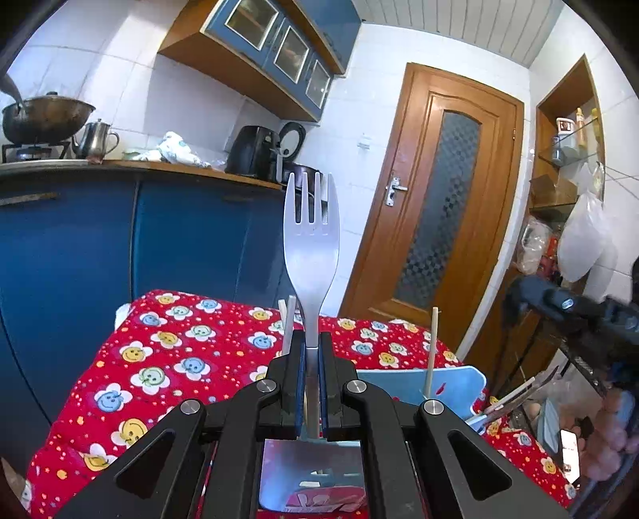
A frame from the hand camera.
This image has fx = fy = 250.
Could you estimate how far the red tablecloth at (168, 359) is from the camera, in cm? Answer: 23.3 cm
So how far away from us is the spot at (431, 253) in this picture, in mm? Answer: 1376 mm
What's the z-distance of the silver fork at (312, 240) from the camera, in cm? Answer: 11.2 cm
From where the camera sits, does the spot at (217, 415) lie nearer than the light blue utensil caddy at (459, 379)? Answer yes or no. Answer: Yes
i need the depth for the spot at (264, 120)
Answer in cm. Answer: 136.9 cm
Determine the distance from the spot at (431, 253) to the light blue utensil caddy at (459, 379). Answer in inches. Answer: 52.6 in
